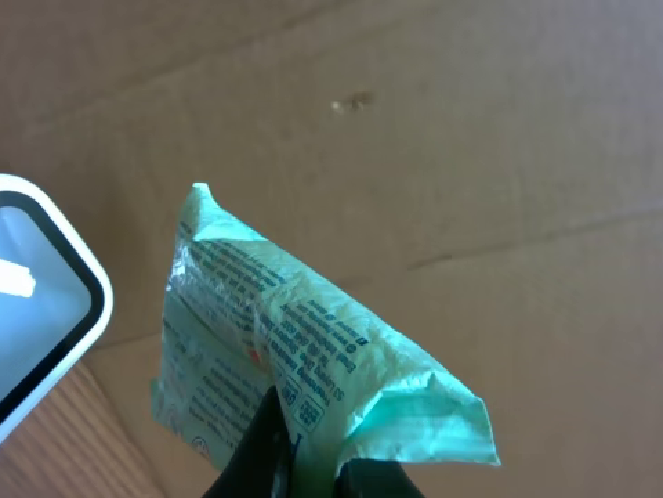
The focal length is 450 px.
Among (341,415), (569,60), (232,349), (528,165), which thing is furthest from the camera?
(528,165)

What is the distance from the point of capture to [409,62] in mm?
232

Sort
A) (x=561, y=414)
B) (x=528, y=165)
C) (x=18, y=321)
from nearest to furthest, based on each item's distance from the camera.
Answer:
(x=18, y=321) < (x=528, y=165) < (x=561, y=414)

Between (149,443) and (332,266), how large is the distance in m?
0.20

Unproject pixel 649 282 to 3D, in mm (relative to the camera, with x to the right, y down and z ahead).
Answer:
(184, 20, 264)

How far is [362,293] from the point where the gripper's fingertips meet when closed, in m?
0.19

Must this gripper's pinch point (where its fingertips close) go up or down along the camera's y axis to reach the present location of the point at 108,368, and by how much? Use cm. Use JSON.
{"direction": "down", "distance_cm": 5.2}

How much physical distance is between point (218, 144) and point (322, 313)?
0.656ft

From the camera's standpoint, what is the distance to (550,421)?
12.23 inches

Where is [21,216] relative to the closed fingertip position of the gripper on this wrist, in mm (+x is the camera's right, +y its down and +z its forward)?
(-126, -48, 86)

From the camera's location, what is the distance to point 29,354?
0.18 m

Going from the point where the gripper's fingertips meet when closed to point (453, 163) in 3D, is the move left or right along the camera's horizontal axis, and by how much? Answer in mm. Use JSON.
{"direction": "right", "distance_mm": 71}

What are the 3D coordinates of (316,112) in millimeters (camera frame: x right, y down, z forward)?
(-8, -75, 247)

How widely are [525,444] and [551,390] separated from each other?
1.95 inches

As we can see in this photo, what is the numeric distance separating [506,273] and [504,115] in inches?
3.63

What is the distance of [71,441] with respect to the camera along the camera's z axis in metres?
0.27

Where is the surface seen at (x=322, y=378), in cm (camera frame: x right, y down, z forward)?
(-0.2, 2.1, 7.5)

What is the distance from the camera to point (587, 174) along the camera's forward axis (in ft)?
0.80

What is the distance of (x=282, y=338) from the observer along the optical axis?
0.08 meters

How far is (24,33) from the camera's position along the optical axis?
0.803ft

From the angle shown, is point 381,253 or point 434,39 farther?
point 381,253

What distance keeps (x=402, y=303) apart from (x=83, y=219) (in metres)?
0.21

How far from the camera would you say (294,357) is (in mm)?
80

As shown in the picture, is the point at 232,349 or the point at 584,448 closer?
the point at 232,349

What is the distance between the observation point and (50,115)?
26.1 centimetres

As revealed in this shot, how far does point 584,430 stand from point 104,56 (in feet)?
1.27
